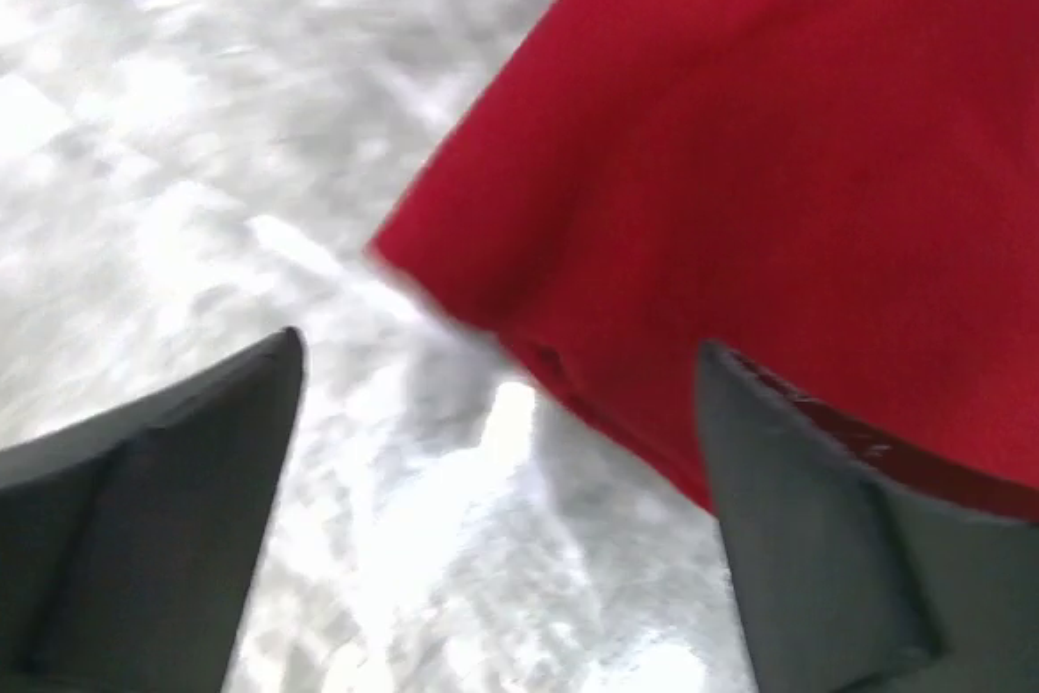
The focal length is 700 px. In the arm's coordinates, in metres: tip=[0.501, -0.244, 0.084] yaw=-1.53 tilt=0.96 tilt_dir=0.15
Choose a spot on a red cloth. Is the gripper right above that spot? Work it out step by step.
Red cloth: at (789, 134)
Spot straight below the gripper: (532, 346)
Gap right in the image ≈ 0.071 m
Gap up in the image ≈ 0.059 m
Image right, in the arm's axes = (cos(yaw), sin(yaw)) = (cos(-1.53), sin(-1.53)) = (0.041, -0.999)
Image up, in the arm's axes = (-sin(yaw), cos(yaw)) = (0.999, 0.041)
Move = gap right × image right + gap up × image up = 0.071 × (0.041, -0.999) + 0.059 × (0.999, 0.041) = (0.062, -0.069) m
New position = tip + move = (0.501, -0.244) + (0.062, -0.069) = (0.563, -0.313) m
Distance to move = √(0.062² + (-0.069)²) = 0.093 m
Lined up (within 0.02 m)? 0.093 ≥ 0.02, so no
